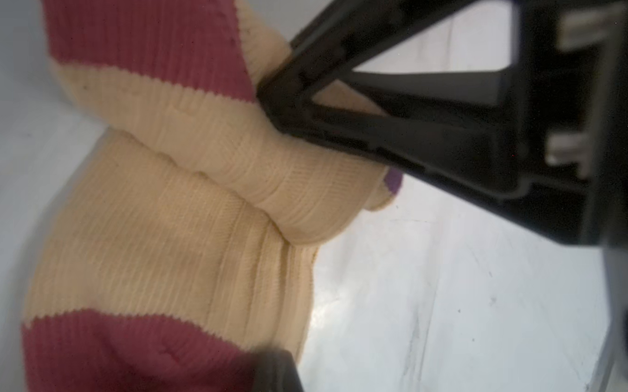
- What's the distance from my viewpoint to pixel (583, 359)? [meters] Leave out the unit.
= 0.225
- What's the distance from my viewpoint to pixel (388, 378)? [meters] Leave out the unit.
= 0.138
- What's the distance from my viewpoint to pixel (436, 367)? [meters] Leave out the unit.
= 0.154
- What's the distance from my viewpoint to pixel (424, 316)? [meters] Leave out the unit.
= 0.156
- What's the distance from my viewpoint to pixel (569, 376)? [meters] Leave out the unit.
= 0.213
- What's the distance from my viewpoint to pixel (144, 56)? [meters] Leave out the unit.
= 0.063
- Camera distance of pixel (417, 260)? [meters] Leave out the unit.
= 0.160
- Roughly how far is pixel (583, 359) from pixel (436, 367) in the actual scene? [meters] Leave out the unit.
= 0.139
